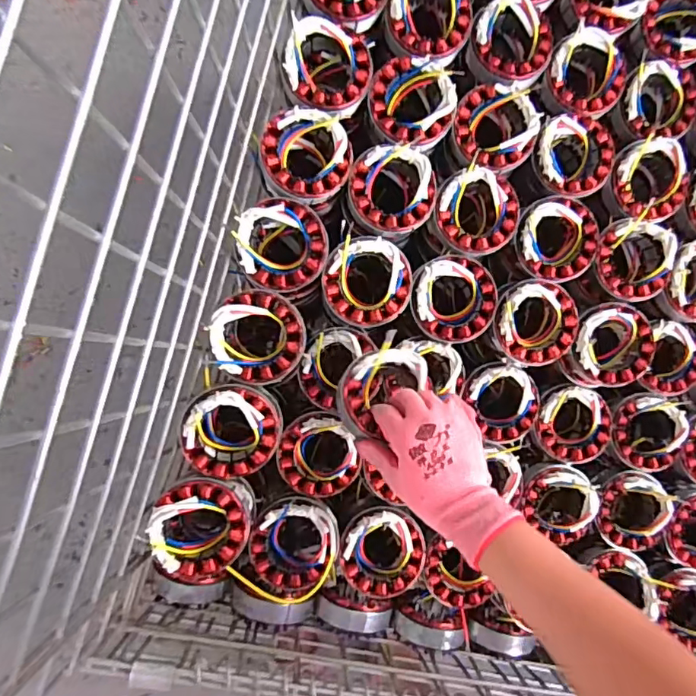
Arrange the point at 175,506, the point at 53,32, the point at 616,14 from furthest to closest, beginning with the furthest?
the point at 53,32 > the point at 616,14 > the point at 175,506

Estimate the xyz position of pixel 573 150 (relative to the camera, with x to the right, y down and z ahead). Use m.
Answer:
(0.262, -0.226, 0.574)

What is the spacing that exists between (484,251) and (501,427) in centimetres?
19.2

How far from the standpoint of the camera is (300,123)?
50.6cm

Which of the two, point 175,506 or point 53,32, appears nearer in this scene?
point 175,506

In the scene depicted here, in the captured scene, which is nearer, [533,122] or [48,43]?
[533,122]

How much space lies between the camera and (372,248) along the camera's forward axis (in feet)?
1.633

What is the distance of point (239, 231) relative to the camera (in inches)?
19.22

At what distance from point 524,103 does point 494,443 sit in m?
0.353

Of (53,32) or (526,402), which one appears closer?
(526,402)

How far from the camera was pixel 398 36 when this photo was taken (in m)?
0.517

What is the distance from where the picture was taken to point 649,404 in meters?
0.560

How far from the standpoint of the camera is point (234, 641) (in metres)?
0.523

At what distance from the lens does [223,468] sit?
1.632ft

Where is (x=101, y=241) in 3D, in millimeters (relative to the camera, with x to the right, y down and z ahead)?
(-119, -53, 271)

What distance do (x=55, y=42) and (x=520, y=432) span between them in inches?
38.22

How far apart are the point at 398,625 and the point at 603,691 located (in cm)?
31.2

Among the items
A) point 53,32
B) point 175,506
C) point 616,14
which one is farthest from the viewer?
point 53,32

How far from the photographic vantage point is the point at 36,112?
953 mm

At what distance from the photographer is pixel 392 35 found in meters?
0.520

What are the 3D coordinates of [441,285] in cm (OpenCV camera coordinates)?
(11.3, -7.3, 60.0)

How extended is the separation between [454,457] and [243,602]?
29.8cm

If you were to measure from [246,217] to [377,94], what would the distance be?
0.179m
